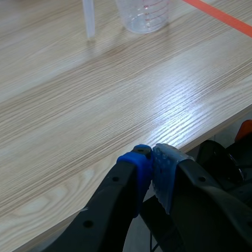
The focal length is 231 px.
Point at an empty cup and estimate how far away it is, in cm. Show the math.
Position in the image: (144, 13)
Endpoints: (120, 17), (168, 17)
Size in the image = 168 − 120 = 48 px
Real size ≈ 7.2 cm
Depth = focal length × real size / size in the image = 231 × 7.2 / 48 = 34.6 cm
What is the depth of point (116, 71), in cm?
31.9
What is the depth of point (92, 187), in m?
0.228
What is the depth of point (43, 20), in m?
0.433
